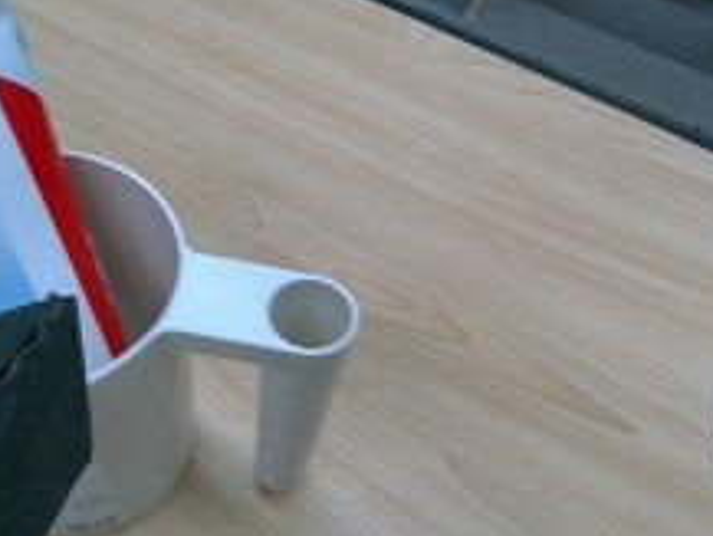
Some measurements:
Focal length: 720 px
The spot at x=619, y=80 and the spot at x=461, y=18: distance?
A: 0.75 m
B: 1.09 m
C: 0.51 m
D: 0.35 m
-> D
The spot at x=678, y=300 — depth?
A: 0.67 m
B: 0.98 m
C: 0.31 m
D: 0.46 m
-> C
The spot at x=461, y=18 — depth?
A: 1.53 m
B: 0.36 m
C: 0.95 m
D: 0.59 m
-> A
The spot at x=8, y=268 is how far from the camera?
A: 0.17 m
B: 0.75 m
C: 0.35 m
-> A
